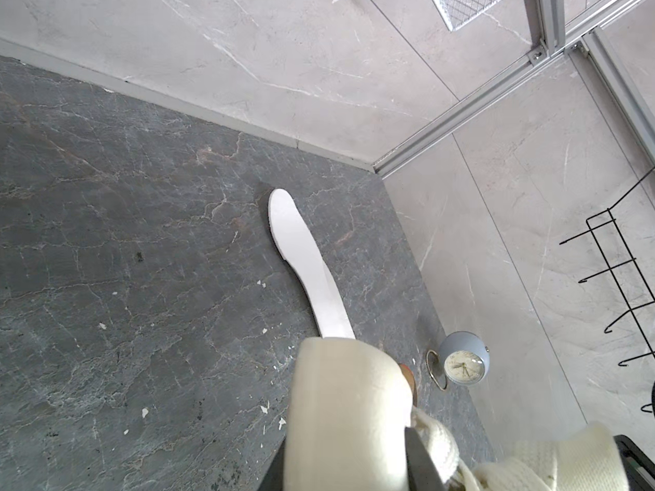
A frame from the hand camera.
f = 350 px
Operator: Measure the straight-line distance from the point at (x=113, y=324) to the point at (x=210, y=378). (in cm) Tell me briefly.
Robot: Looks like 9.0 centimeters.
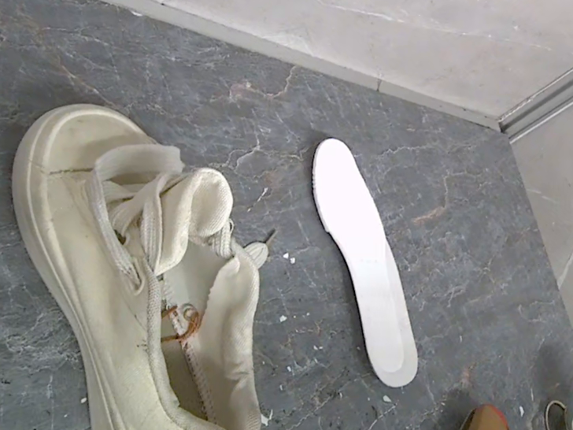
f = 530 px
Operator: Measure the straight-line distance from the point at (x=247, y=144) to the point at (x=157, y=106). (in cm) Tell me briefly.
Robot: Looks like 8.2 centimeters.
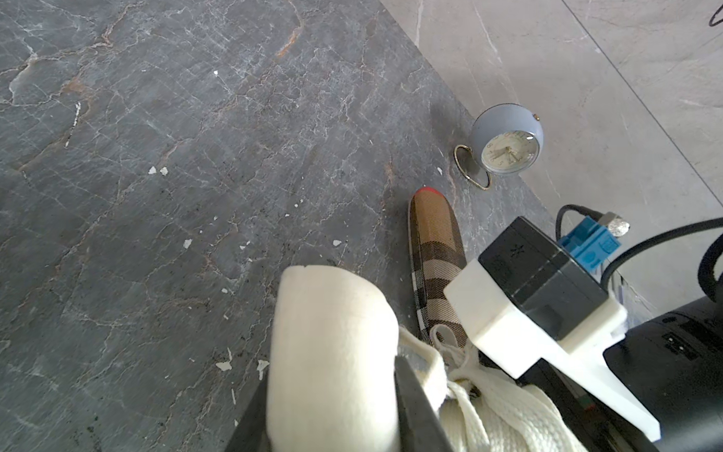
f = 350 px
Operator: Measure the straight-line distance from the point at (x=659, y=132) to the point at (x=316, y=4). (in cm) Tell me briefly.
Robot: Looks like 53.0 centimeters.
